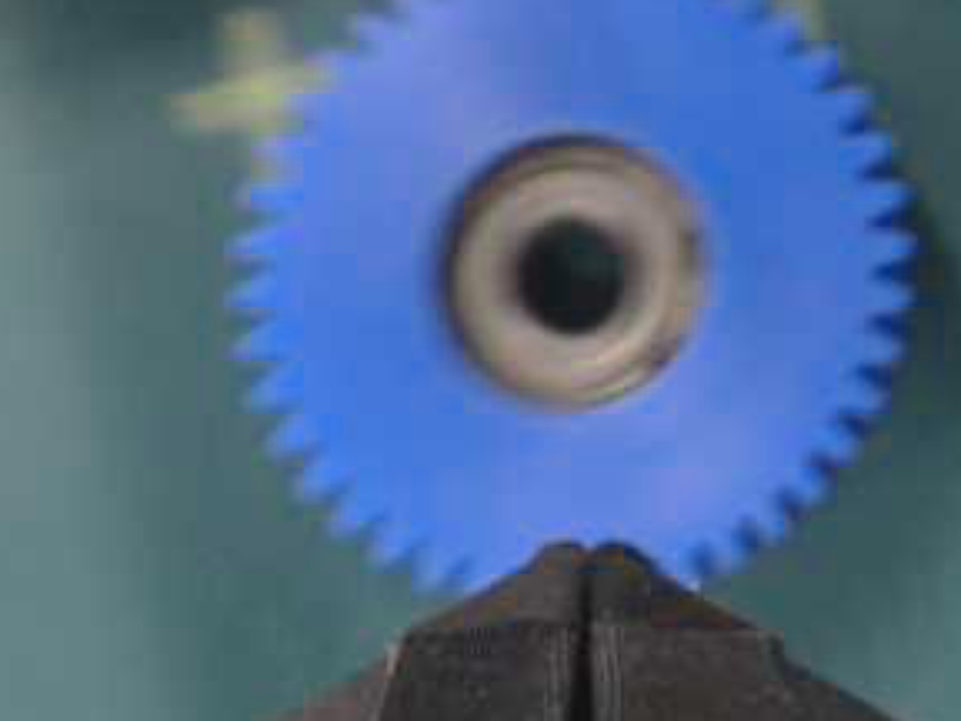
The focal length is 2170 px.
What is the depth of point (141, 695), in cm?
28.8
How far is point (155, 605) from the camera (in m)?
0.29
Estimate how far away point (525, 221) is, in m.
0.27
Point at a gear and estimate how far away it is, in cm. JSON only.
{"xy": [355, 218], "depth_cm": 26.8}
